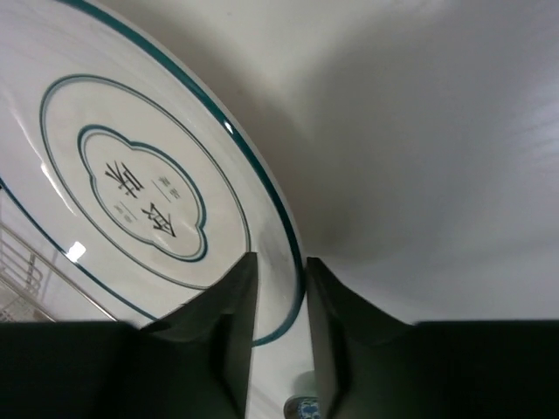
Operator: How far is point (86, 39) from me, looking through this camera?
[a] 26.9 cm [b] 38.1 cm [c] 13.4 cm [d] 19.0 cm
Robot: c
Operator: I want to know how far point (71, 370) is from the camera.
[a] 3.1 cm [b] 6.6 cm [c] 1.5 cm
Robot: a
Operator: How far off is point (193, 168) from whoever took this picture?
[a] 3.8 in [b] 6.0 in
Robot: b
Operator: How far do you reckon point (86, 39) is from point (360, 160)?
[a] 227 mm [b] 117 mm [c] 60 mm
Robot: b
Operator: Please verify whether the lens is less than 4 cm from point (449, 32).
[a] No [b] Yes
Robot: a
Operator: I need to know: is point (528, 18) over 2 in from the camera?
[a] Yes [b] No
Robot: a
